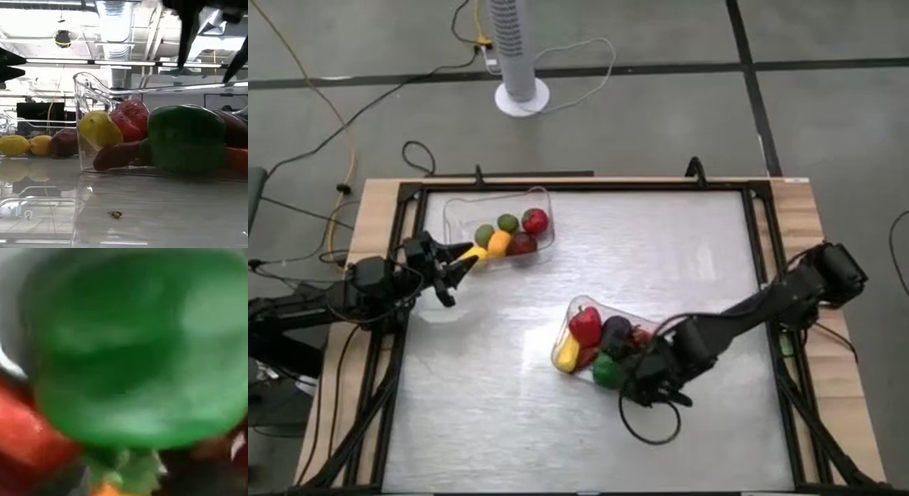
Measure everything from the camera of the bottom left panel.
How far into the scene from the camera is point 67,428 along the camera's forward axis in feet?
0.54

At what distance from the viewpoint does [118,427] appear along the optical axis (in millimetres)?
157

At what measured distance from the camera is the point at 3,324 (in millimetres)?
202

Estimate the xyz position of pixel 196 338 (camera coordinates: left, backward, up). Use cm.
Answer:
(-2.4, -15.5, 1.1)

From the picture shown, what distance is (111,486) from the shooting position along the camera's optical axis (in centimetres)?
16.5

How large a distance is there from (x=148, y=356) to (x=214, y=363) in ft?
0.07

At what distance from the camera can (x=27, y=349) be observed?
0.684ft

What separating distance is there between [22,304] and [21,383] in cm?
3.3

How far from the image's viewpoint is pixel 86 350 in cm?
16.2

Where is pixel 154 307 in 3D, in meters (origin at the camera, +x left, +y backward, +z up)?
(-0.010, -0.155, 0.020)

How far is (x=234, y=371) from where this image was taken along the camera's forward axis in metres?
0.16

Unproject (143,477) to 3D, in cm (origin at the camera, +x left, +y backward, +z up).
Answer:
(-0.7, -17.0, -3.8)

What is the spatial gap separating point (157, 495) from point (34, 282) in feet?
0.33

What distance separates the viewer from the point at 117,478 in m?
0.17

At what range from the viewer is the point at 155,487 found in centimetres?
17.3
